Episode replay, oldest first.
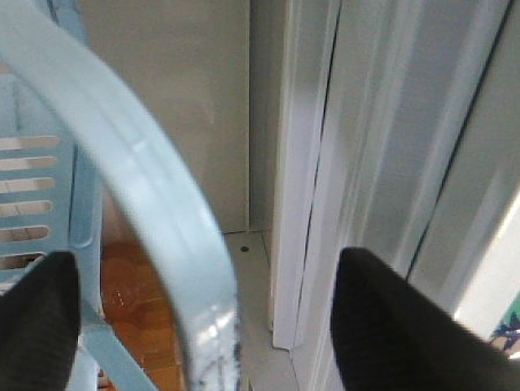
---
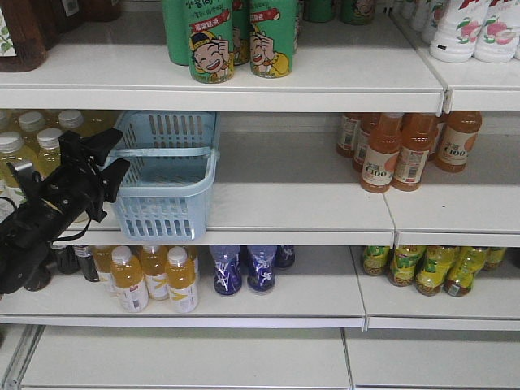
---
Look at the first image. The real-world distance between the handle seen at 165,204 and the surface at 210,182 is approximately 53.5 cm.
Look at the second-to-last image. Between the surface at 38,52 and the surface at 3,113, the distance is 26.2 cm.
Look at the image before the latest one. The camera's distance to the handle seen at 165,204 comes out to 9.0 cm.
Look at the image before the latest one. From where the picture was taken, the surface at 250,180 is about 65.9 cm away.
